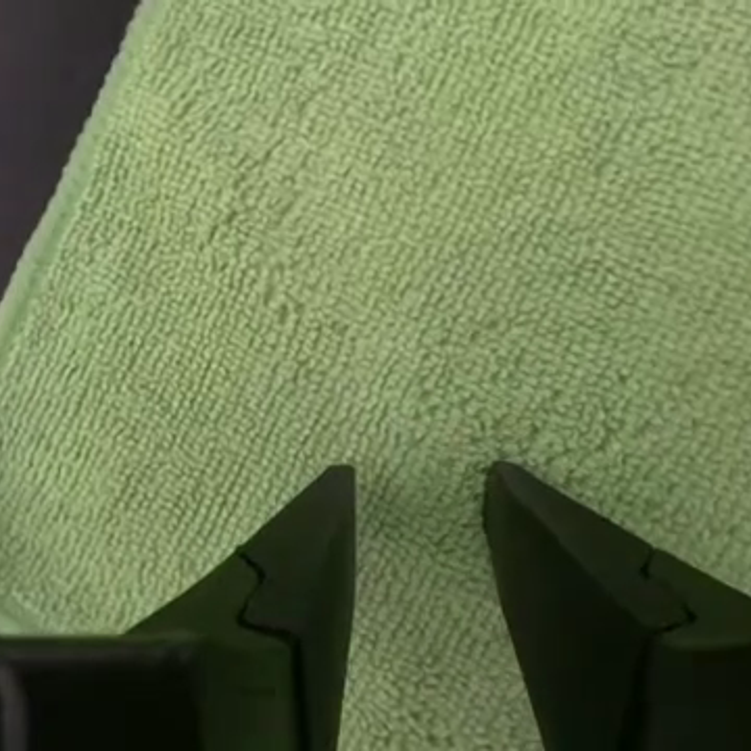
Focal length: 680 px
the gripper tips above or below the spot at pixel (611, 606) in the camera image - Above.
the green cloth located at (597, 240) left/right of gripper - Right.
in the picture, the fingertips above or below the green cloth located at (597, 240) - Below.
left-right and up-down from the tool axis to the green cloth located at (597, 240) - 25 mm to the right / 40 mm up.
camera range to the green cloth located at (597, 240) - 103 mm.
